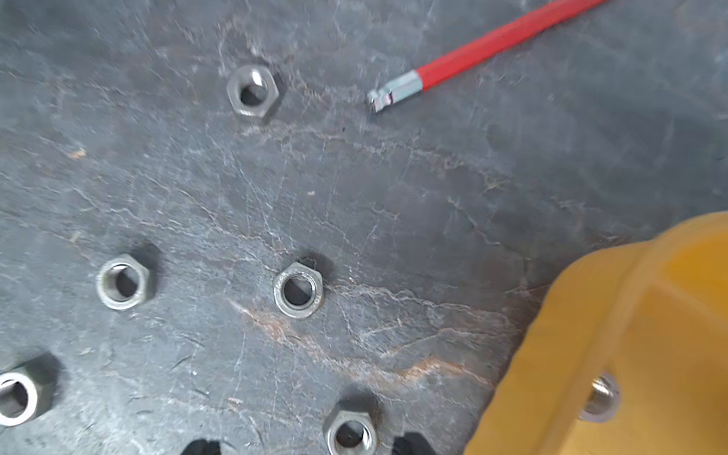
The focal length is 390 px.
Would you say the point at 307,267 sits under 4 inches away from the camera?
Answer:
No
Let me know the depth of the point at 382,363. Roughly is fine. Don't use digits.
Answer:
Eight inches
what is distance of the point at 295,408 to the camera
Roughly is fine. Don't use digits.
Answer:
Seven inches
